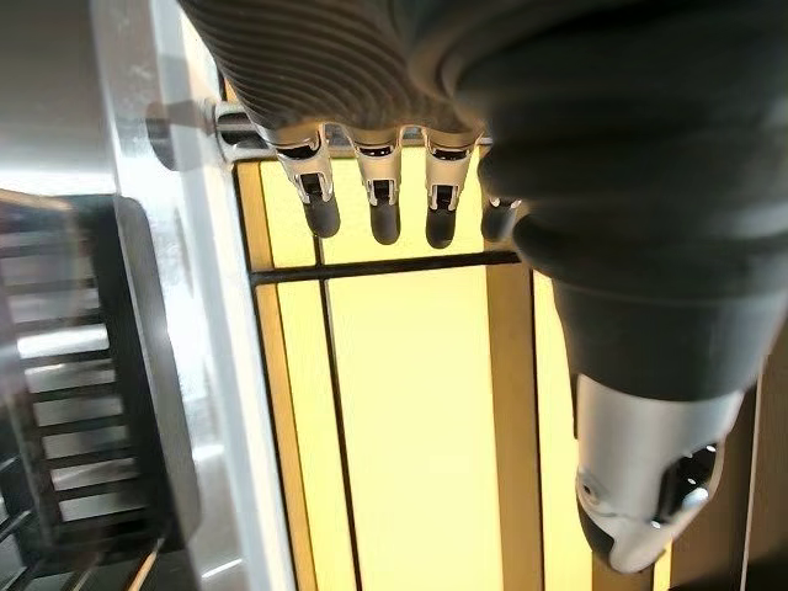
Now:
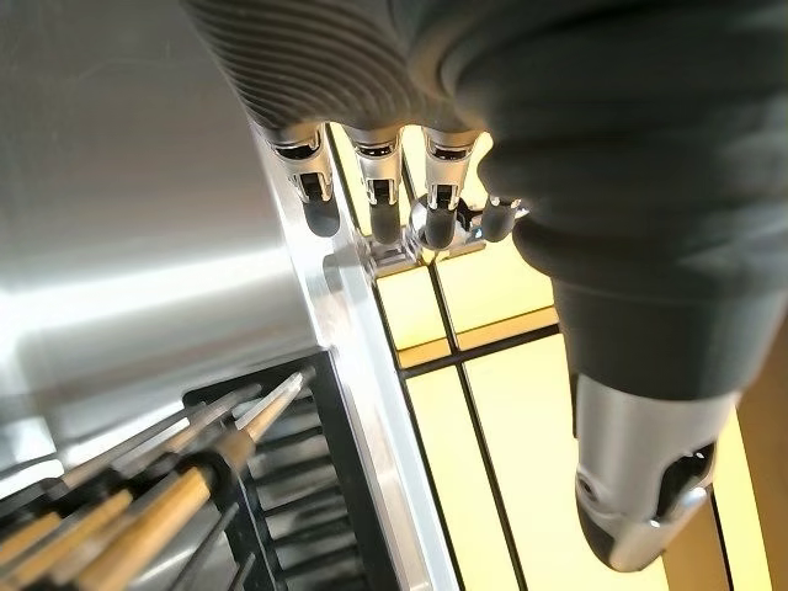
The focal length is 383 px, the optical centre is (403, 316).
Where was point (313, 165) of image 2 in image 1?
on the gripper
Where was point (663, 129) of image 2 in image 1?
on the gripper
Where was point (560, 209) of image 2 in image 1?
on the gripper
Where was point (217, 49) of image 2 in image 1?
on the gripper
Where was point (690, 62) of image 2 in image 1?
on the gripper
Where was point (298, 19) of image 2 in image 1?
on the gripper
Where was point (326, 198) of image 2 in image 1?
on the gripper
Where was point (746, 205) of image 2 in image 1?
on the gripper
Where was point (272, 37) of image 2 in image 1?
on the gripper
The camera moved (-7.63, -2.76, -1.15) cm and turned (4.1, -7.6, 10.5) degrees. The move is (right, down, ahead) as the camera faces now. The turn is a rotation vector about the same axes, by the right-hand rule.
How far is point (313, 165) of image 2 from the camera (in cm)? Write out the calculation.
Same point in image 1: it moves with the camera, so can't triangulate
Depth by eye ≈ 12.8 cm
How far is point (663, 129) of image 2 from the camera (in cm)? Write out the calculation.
Same point in image 1: it moves with the camera, so can't triangulate
Depth by eye ≈ 4.2 cm
